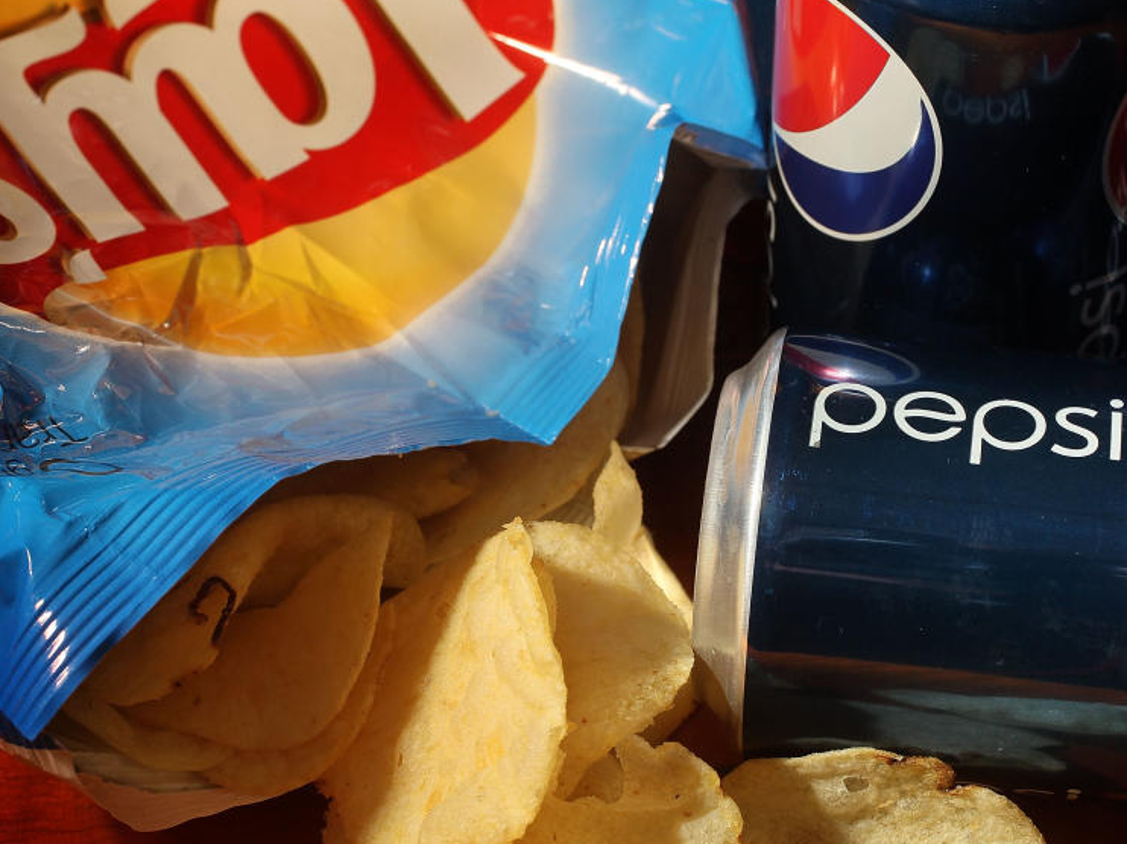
distance from camera to the pepsi globe logo seen at (846, 120)?
Estimated at 0.353 m.
In three-dimensional space, how far apart are the potato chip seen at (608, 641) and the pepsi globe logo seen at (846, 120)?
Best guess: 0.093 m.
If I'm looking through this camera, how far away is the spot at (459, 702)?
Depth: 0.331 m.
what is distance of the potato chip seen at (608, 641) to the camera
Around 0.337 m.
How far is the spot at (459, 702) away from the spot at (102, 392)?
approx 0.088 m
How far back from the lens is the spot at (848, 75)?
Estimated at 0.347 m.
